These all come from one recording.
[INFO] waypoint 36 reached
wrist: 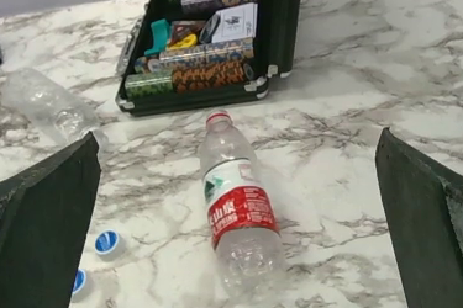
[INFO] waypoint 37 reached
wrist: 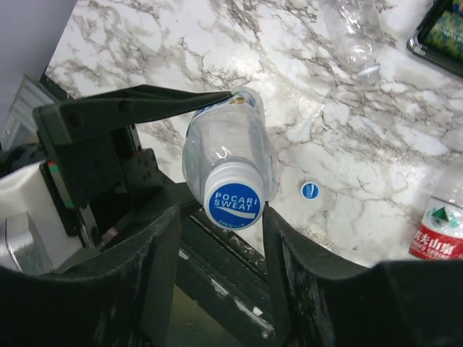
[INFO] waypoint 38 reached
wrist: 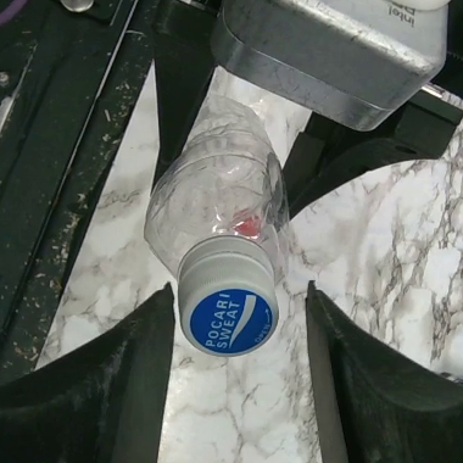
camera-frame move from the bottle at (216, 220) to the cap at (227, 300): 0.2 inches to the right, 0.9 inches down and 1.2 inches back
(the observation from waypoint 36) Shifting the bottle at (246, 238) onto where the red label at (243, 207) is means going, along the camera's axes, 0.1 inches to the left, 0.9 inches up and 0.9 inches forward.
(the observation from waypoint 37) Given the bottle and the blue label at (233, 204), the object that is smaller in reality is the blue label.
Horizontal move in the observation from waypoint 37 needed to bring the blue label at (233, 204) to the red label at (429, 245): right.
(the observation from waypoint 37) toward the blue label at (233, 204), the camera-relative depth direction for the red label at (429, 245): closer
